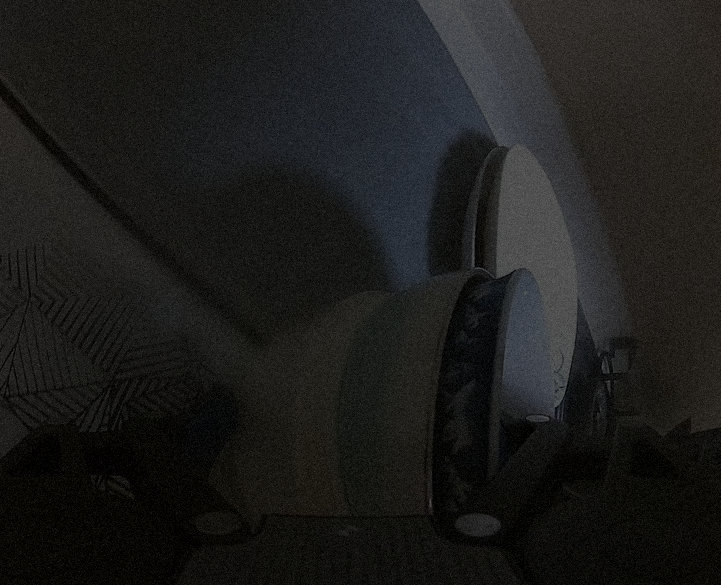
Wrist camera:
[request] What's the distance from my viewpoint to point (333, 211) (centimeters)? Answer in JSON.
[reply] {"result_cm": 22.7}
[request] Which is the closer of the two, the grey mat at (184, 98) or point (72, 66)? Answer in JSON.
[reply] {"result": "point (72, 66)"}
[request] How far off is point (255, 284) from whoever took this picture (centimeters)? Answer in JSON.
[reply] {"result_cm": 18.6}
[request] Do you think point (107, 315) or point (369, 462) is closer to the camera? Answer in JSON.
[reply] {"result": "point (369, 462)"}
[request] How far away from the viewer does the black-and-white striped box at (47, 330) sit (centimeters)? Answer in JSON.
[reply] {"result_cm": 11.7}
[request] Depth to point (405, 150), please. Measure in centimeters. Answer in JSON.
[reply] {"result_cm": 28.2}
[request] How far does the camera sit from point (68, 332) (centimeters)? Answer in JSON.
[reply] {"result_cm": 12.2}
